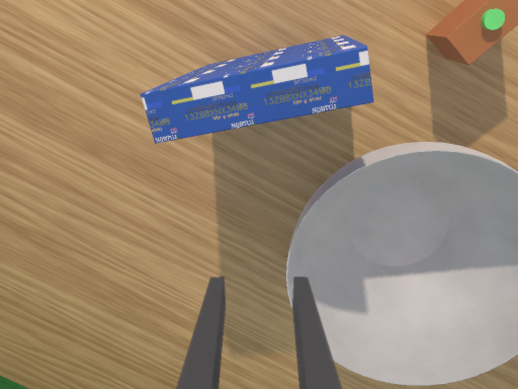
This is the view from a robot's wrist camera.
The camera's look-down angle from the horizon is 68 degrees.
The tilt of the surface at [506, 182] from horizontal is 67 degrees.
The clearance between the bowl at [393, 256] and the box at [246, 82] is 64 millimetres.
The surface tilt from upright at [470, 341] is 14 degrees.
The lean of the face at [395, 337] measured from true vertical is 25 degrees.
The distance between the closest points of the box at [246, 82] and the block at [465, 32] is 79 millimetres.
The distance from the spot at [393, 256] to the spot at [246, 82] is 338 millimetres.
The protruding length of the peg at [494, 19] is 7 millimetres.
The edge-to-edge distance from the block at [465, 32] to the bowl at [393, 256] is 68 millimetres.
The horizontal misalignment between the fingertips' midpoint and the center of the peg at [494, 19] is 172 millimetres.
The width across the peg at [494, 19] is 16 millimetres.
